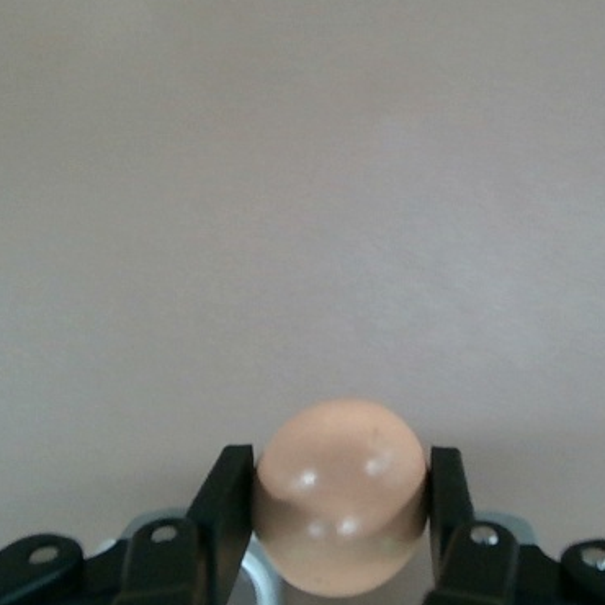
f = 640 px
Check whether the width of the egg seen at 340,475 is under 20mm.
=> No.
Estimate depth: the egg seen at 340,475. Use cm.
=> Its depth is about 13.6cm.
